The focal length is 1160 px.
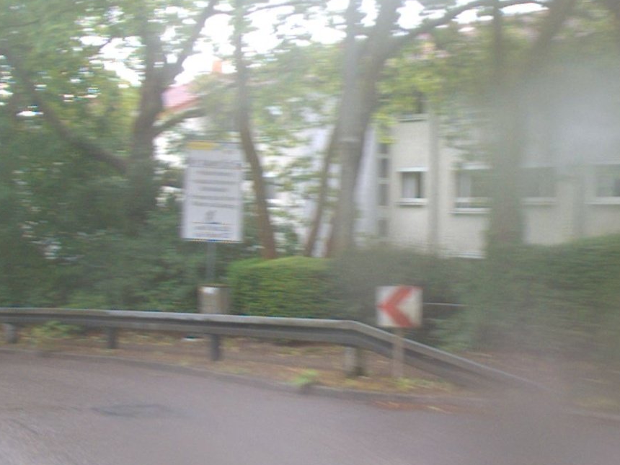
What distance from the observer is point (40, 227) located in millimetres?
28763

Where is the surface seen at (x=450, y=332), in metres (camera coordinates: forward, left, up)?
(18.16, -2.19, -1.50)

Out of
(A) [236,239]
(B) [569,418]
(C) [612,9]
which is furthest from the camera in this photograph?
(A) [236,239]

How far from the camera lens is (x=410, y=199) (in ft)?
126

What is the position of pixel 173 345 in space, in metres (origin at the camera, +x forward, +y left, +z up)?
(23.52, 2.69, -2.15)

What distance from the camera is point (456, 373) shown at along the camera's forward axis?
13970 mm

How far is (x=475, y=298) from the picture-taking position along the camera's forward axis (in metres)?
18.3

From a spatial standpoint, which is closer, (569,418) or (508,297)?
(569,418)

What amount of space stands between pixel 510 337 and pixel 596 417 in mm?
5981

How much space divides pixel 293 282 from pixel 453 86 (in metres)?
10.4

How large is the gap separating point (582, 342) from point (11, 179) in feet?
61.6

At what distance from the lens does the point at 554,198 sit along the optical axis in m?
32.9

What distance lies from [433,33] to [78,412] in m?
14.9

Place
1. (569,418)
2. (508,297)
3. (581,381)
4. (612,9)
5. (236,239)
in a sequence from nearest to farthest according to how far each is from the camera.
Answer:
(569,418)
(612,9)
(581,381)
(508,297)
(236,239)

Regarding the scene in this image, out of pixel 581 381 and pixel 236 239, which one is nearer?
pixel 581 381

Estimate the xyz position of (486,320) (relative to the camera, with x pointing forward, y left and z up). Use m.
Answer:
(17.59, -2.69, -1.28)

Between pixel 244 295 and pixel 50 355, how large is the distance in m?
3.94

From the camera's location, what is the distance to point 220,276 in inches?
987

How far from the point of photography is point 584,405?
472 inches

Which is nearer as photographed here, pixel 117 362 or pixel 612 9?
pixel 612 9

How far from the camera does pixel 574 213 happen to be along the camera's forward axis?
32.1m

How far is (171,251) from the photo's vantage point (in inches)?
992

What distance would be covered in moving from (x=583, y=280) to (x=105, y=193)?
1370 centimetres
